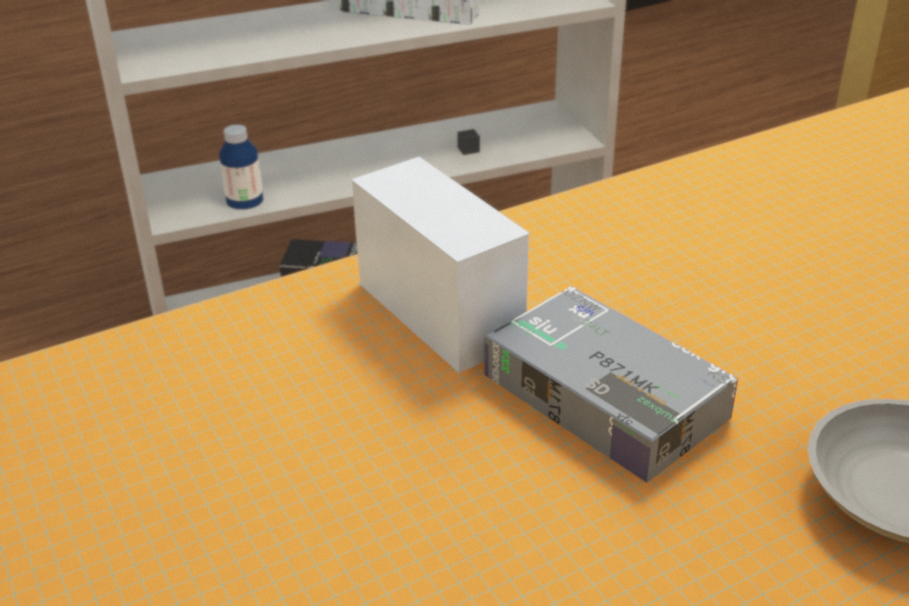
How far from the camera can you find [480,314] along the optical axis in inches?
19.49

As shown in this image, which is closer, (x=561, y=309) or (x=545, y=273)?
(x=561, y=309)

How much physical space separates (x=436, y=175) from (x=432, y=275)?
62 millimetres

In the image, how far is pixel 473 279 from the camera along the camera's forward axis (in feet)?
1.580

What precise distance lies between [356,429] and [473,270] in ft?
0.280

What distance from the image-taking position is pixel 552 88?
2.435m

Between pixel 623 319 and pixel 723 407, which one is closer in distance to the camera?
pixel 723 407

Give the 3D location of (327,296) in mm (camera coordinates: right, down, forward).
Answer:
(-64, -3, 557)

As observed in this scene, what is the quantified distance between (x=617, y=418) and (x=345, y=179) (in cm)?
122.3

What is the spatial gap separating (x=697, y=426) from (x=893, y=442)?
8.1 cm

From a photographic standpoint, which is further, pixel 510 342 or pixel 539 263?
pixel 539 263

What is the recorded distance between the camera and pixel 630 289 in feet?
1.832

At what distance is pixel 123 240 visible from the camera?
6.374ft

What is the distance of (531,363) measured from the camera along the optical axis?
473 millimetres

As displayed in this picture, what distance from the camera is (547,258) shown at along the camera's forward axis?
58.2cm

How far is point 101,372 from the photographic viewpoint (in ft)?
1.671

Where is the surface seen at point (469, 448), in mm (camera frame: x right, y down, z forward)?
(6, 61, 465)
